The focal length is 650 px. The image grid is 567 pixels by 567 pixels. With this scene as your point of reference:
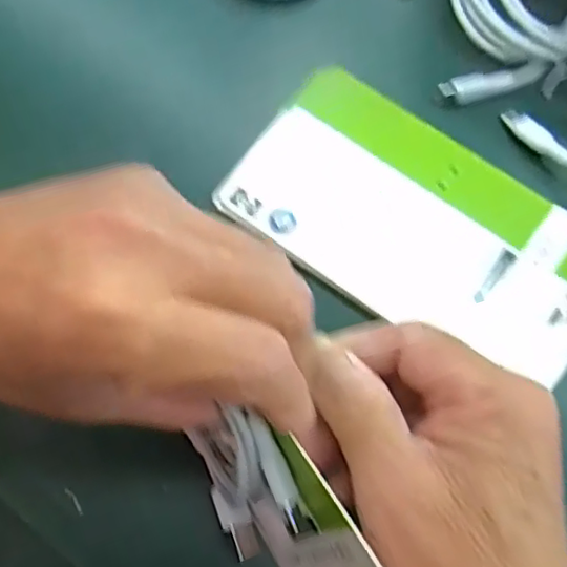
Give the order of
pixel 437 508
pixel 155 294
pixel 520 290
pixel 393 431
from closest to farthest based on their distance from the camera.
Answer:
pixel 155 294, pixel 437 508, pixel 393 431, pixel 520 290

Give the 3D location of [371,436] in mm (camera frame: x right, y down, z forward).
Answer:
(29, 52, 219)

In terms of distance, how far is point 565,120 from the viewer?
1.215 ft

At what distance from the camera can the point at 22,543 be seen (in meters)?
0.274

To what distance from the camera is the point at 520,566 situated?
194mm

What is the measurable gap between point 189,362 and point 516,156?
26.5 centimetres

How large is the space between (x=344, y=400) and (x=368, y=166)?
156 mm

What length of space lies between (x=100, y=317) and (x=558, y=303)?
0.245 m

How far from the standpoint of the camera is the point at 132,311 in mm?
161

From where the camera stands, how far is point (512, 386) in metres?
0.221

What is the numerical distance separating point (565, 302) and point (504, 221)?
0.163ft

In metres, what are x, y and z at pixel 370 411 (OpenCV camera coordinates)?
(0.029, 0.045, 0.227)

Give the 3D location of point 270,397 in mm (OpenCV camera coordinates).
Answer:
(-4, 31, 173)

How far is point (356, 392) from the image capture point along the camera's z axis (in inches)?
9.21

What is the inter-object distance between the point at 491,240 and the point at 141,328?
0.223 meters

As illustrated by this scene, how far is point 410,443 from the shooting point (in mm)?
220

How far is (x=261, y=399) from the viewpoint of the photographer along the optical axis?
172 millimetres

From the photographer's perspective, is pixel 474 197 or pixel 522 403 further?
pixel 474 197

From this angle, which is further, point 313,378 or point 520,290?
point 520,290

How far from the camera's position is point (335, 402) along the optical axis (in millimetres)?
231

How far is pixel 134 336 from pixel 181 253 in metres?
0.027

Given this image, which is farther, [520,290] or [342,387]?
[520,290]

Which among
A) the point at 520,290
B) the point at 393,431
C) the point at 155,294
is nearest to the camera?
the point at 155,294
